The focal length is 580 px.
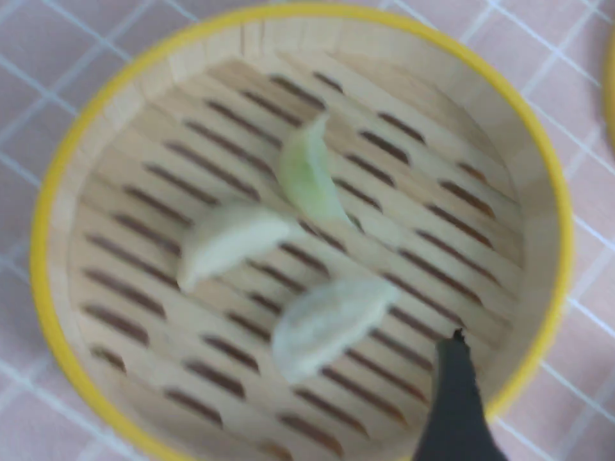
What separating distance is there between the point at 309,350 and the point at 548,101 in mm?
201

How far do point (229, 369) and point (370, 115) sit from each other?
13.4 centimetres

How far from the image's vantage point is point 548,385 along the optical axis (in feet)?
1.001

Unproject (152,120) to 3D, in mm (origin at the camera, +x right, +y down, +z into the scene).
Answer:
(-69, -49, 267)

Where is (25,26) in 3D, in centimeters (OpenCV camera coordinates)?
(-13.7, -9.9, 29.6)

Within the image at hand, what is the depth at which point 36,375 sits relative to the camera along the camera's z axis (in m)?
0.273

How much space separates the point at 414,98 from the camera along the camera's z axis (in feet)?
0.917

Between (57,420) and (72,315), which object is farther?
(57,420)

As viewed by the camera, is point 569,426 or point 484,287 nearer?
point 484,287

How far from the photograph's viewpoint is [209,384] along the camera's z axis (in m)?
0.249

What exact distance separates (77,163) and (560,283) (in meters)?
0.207

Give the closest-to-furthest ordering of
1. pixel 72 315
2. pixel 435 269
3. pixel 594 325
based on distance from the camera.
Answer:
pixel 72 315, pixel 435 269, pixel 594 325

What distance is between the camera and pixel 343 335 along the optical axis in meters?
0.251

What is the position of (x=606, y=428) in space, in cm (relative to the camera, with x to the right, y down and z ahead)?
(16.3, 10.8, 30.6)

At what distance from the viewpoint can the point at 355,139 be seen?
27.7 centimetres

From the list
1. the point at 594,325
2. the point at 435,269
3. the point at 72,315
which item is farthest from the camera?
the point at 594,325

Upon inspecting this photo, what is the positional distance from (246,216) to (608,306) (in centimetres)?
20.8

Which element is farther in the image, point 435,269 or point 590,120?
point 590,120

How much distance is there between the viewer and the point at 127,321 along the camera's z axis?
9.82 inches

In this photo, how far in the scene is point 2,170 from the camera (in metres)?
0.283

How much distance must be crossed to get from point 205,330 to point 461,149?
0.481ft

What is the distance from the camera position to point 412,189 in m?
0.276

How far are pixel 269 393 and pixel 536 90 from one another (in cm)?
22.3
